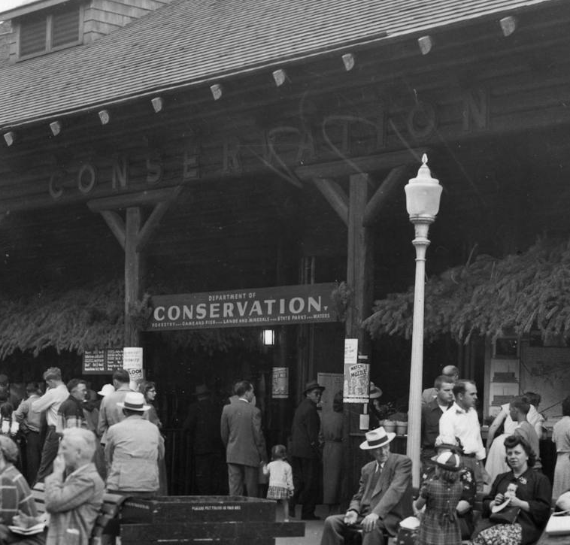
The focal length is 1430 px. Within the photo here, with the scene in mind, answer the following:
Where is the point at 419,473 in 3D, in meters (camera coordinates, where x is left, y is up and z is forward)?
(-1.16, -1.73, 12.28)

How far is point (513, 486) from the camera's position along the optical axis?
11044 millimetres

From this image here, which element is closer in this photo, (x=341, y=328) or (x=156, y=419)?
(x=156, y=419)

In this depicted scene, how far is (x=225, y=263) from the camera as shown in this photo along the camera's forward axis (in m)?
21.1

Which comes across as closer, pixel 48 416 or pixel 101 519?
pixel 101 519

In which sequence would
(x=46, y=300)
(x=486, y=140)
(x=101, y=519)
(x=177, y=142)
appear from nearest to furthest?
1. (x=101, y=519)
2. (x=486, y=140)
3. (x=177, y=142)
4. (x=46, y=300)

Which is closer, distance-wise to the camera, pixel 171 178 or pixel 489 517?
pixel 489 517

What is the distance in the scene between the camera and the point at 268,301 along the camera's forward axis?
55.8ft

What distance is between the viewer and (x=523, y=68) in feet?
46.4

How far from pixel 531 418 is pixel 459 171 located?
13.0ft

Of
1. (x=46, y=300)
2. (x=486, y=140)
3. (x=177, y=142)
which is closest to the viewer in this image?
(x=486, y=140)

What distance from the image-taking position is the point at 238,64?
55.0 feet

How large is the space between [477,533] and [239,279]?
10.3 m

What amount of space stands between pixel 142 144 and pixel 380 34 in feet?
14.9

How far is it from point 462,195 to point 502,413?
13.5ft

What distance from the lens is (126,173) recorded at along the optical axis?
18.8m

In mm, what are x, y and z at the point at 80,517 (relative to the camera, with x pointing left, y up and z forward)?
(1316, -1575, 9191)

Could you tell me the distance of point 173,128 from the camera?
58.7 ft

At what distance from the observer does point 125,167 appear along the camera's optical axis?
1883 cm

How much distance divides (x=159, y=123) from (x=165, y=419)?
15.4 feet

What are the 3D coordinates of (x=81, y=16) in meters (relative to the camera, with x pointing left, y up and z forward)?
(3.36, 4.24, 23.70)

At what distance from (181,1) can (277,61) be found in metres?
8.35

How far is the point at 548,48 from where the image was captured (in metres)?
13.7
